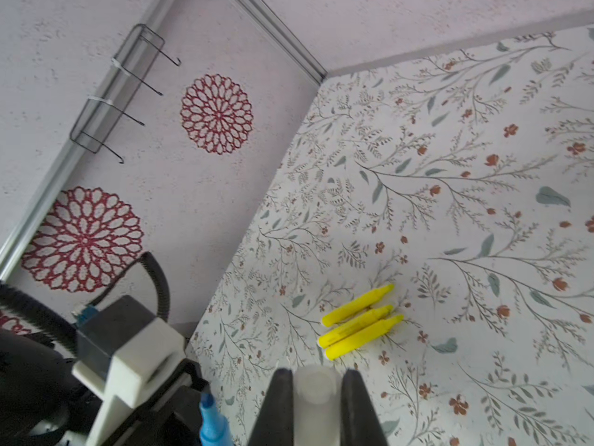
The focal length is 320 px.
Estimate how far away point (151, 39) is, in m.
0.62
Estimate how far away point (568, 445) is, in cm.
24.2
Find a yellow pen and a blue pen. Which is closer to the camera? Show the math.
Yellow pen: pixel (338, 315), depth ≈ 43.7 cm
Blue pen: pixel (216, 438), depth ≈ 20.4 cm
Depths: 20.4 < 43.7
Answer: blue pen
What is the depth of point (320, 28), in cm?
71.4
